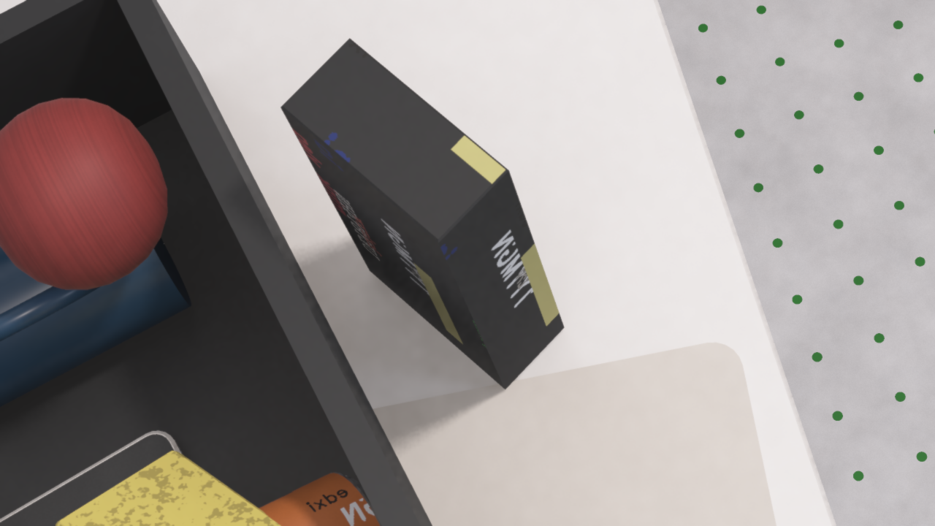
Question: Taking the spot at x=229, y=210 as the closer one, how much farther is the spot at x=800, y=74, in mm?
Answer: About 875 mm further away.

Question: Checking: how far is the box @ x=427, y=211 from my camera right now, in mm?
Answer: Estimated at 874 mm.

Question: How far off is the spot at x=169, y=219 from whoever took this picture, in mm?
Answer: About 1082 mm.

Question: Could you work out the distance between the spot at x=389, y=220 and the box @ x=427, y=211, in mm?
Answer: Close to 41 mm.

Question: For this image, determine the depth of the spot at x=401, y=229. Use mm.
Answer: The camera is 908 mm from the spot at x=401, y=229.

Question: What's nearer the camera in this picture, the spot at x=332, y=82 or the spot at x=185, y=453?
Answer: Should be the spot at x=332, y=82.

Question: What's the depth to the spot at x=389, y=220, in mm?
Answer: About 912 mm from the camera.

